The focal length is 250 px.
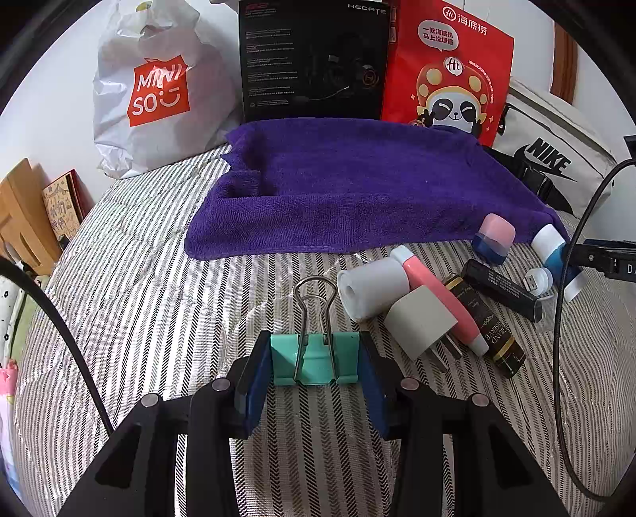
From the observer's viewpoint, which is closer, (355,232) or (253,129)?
(355,232)

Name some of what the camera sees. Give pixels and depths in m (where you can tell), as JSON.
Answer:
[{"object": "black stick", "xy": [501, 286], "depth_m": 0.137}, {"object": "striped bedding", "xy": [159, 278], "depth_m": 0.153}, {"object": "pink tube", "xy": [437, 294]}, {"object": "grey cylinder", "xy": [372, 286], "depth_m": 0.120}, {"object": "red panda bag", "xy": [449, 72]}, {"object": "black box", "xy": [314, 60]}]

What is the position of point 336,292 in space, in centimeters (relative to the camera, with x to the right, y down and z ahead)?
(1.4, 1.0, 14.8)

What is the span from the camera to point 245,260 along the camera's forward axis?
0.164m

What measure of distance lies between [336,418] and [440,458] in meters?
0.066

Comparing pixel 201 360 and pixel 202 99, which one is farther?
pixel 202 99

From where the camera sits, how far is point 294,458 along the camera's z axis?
3.45 inches

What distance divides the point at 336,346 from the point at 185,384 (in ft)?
0.271

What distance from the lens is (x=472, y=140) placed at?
0.890 feet

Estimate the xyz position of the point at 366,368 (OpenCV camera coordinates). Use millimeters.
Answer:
(21, 37, 92)

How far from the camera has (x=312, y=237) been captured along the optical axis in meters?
0.158

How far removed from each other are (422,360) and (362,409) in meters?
0.043

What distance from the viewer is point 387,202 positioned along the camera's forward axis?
0.485ft

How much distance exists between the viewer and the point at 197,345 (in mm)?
123

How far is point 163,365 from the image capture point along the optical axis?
0.370 ft

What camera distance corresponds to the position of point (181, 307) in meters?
0.138

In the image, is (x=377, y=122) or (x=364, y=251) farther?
(x=377, y=122)

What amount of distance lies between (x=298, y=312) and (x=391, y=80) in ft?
1.137
